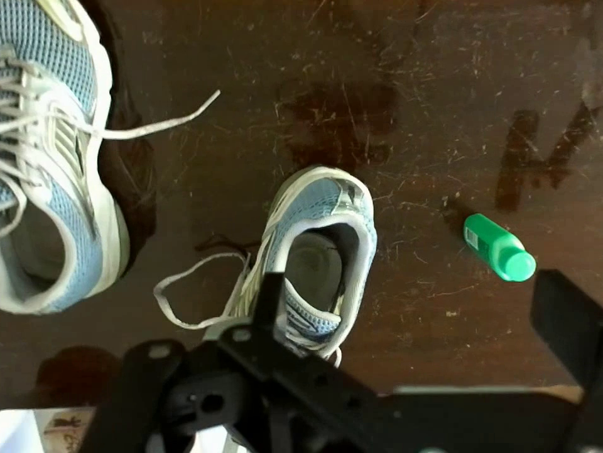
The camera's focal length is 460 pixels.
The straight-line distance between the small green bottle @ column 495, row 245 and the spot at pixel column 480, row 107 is 12 cm.
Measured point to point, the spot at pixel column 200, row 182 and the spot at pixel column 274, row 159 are 7 cm apart.
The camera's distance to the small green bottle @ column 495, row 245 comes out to 35 cm.
